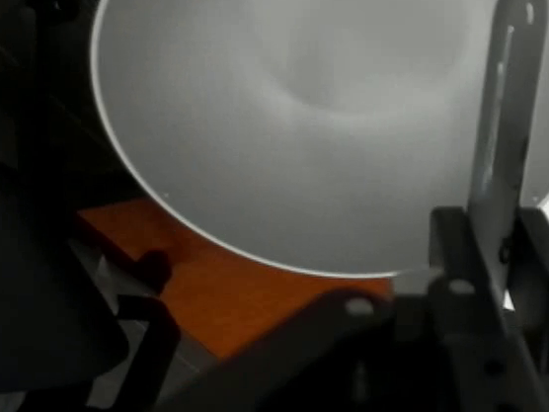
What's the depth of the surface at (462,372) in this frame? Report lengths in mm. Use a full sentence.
The estimated depth of the surface at (462,372) from the camera is 95 mm.
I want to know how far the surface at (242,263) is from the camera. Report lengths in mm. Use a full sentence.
The distance between the lens and the surface at (242,263) is 1504 mm.
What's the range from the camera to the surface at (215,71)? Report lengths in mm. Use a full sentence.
The distance between the lens and the surface at (215,71) is 294 mm.
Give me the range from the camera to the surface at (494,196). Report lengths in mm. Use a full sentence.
Measured from the camera, the surface at (494,196) is 155 mm away.
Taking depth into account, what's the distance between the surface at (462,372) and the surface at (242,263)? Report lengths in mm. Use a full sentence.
The actual distance between the surface at (462,372) and the surface at (242,263) is close to 1415 mm.
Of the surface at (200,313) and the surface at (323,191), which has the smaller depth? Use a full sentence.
Comparing the surface at (200,313) and the surface at (323,191), the smaller distance from the camera belongs to the surface at (323,191).
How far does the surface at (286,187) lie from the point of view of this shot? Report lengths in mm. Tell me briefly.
The depth at the surface at (286,187) is 309 mm.
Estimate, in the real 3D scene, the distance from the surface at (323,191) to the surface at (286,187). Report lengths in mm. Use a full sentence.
A straight line from the surface at (323,191) to the surface at (286,187) would be 16 mm long.
